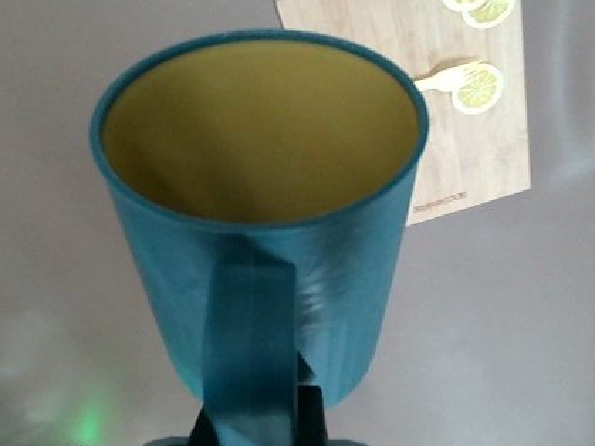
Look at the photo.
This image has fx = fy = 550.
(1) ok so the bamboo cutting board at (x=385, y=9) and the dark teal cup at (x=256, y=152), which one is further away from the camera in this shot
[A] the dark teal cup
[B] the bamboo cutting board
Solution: B
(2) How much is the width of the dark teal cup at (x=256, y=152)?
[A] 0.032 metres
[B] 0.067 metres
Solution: B
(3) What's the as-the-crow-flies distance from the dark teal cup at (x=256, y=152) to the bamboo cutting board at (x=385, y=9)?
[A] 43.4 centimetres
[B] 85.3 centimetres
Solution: A
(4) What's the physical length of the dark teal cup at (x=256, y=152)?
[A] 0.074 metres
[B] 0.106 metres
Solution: B
